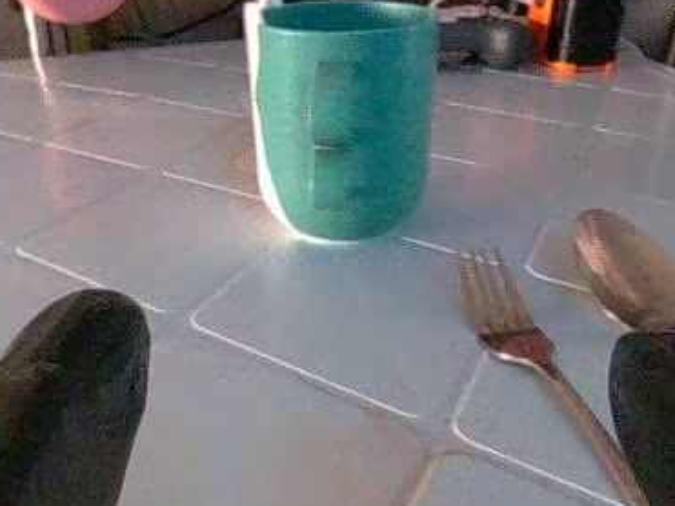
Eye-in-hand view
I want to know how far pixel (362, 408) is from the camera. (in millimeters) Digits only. 229
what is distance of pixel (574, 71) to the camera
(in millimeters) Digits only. 634
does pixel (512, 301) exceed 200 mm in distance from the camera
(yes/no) yes
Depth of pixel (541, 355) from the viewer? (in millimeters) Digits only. 250
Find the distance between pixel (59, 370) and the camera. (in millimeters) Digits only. 77
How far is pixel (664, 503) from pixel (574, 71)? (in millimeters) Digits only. 599
